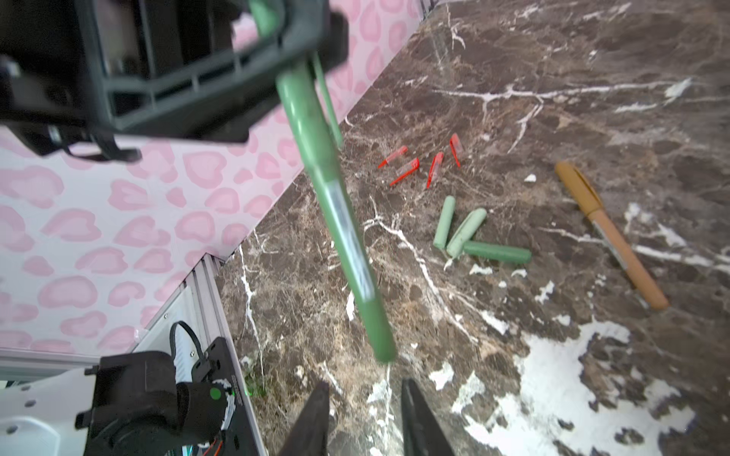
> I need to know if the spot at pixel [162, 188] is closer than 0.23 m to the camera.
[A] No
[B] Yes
[A] No
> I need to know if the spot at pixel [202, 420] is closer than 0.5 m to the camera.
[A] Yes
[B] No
[A] Yes
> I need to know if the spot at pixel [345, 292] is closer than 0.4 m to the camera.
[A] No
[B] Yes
[B] Yes
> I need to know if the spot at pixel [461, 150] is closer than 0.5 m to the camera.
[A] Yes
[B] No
[A] Yes
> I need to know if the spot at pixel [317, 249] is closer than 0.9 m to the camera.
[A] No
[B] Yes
[B] Yes
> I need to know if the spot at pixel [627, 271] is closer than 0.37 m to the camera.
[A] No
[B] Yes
[B] Yes
